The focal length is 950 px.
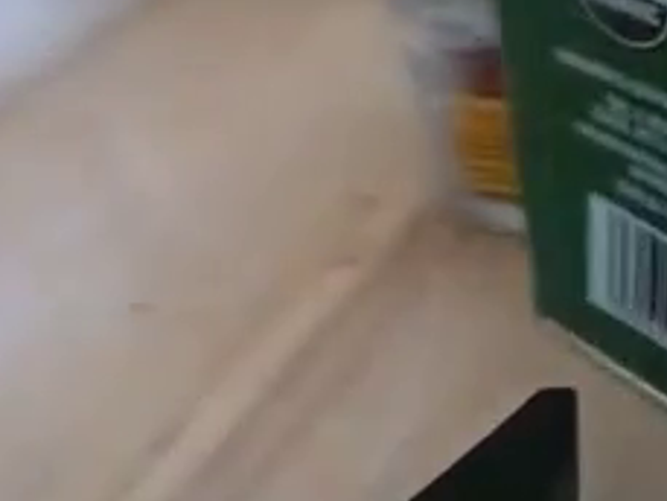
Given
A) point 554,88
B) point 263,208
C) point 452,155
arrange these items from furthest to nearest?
point 263,208, point 452,155, point 554,88

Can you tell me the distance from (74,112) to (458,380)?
0.369 feet

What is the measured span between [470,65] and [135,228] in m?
0.074

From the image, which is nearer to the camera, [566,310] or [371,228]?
[566,310]

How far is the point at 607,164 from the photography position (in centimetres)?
9.6

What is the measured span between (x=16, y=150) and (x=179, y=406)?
0.083m

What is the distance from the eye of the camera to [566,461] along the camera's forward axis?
0.290ft

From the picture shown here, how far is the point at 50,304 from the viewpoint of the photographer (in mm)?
167

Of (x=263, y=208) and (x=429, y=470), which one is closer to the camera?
(x=429, y=470)

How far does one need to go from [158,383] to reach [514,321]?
53mm

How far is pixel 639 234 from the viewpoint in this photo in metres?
0.100

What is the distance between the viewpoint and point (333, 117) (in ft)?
0.613

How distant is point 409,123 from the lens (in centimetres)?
18.0

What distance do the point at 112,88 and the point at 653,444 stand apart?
0.142 metres

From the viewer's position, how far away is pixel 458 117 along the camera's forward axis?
0.137 m

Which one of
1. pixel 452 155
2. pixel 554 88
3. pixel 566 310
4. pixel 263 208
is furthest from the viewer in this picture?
pixel 263 208

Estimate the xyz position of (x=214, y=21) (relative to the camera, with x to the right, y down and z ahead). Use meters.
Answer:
(-0.025, -0.051, 0.225)

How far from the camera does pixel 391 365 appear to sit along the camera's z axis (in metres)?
0.139

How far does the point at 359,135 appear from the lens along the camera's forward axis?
0.181 m

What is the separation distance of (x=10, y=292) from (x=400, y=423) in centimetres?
7.6

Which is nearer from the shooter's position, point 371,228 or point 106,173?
point 371,228

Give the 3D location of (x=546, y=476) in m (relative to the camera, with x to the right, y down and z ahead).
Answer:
(0.018, 0.020, 0.079)

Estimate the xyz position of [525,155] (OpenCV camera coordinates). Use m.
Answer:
(0.022, -0.011, 0.108)
